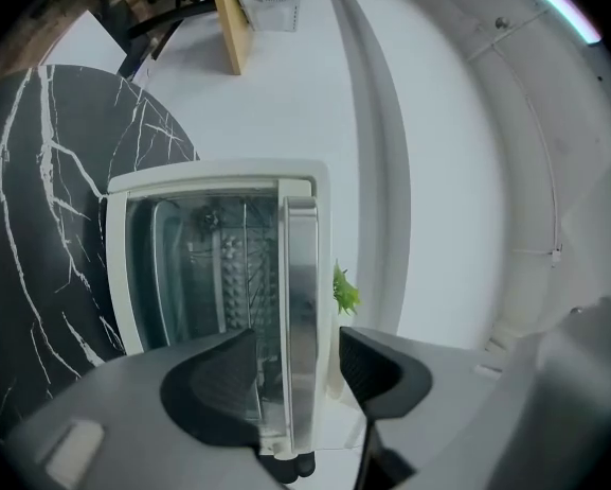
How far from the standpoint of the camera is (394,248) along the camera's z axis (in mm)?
709

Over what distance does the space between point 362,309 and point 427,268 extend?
37.8 centimetres

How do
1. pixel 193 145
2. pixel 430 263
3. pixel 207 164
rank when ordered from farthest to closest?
1. pixel 430 263
2. pixel 193 145
3. pixel 207 164

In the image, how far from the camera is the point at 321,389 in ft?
0.471

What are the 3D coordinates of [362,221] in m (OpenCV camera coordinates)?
(0.273, -0.115, 0.740)

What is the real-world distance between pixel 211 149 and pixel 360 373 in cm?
83.9

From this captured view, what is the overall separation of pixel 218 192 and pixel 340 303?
0.275m

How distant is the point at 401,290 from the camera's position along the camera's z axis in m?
0.644

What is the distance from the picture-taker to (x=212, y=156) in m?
0.590

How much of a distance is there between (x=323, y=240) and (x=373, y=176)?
29.85 inches

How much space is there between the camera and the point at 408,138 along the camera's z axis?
593 millimetres

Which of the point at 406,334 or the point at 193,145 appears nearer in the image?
the point at 193,145

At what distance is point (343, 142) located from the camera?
70.0 centimetres

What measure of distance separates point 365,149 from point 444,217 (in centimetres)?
52.9

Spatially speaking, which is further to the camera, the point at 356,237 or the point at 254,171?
the point at 356,237

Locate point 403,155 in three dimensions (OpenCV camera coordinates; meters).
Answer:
(0.445, -0.409, 0.612)

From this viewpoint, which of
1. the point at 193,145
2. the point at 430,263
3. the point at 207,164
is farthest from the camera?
the point at 430,263

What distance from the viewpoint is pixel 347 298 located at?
11.28 inches

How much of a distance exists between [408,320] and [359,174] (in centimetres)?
74.6

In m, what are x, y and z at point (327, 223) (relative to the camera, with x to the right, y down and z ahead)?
(0.020, -0.020, 0.143)

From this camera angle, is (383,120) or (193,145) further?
(383,120)

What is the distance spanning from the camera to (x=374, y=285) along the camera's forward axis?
0.774m

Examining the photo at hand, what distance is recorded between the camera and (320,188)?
0.140 meters
